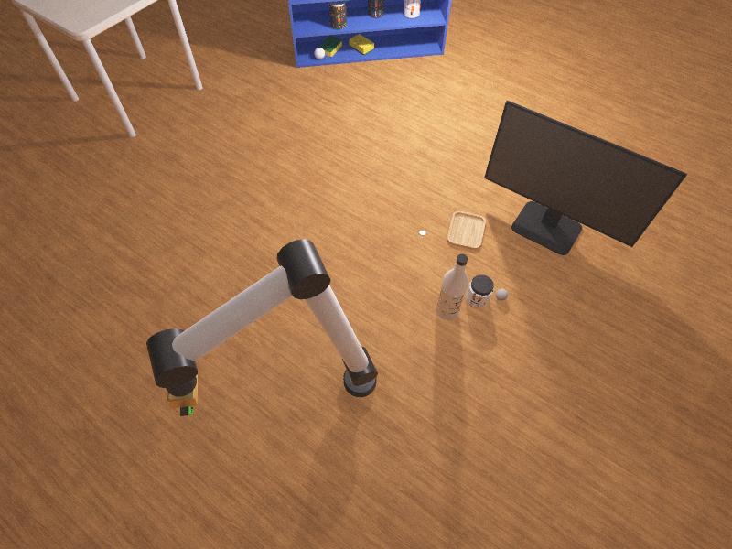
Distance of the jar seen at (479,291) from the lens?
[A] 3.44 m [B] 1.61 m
B
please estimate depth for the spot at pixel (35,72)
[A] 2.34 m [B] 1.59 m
A
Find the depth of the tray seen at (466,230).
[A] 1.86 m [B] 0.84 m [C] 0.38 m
A
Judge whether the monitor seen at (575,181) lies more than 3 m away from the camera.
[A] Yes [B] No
B
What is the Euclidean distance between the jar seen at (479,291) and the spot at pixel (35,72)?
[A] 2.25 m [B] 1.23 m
A
